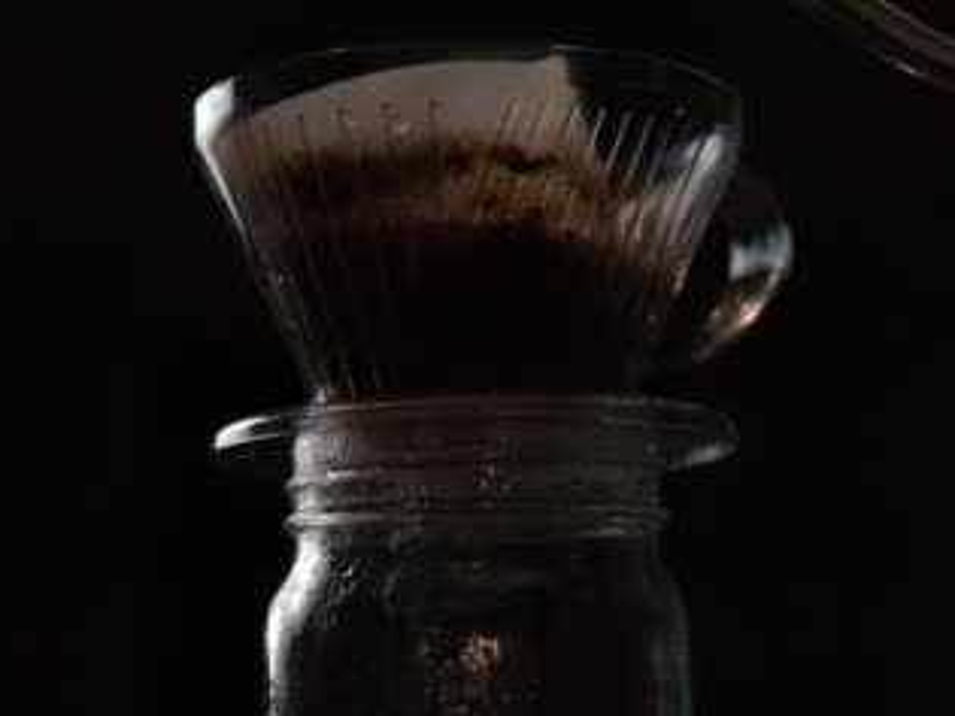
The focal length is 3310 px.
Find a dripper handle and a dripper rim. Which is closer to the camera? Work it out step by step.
Dripper handle: pixel (744, 271), depth ~ 77.3 cm
Dripper rim: pixel (407, 53), depth ~ 69.1 cm
Comparison: 69.1 < 77.3
Closer: dripper rim
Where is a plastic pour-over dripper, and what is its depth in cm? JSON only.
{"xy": [489, 216], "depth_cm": 69.1}
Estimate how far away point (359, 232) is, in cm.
69.9
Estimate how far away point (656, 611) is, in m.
0.728
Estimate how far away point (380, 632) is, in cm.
71.3
